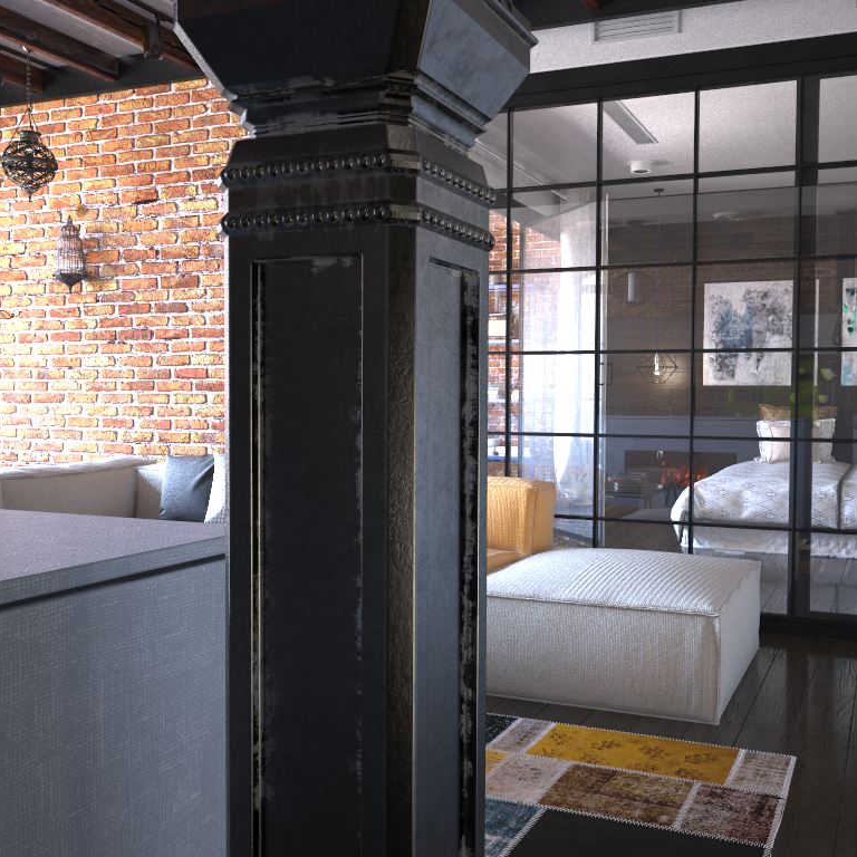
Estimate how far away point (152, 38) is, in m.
4.469
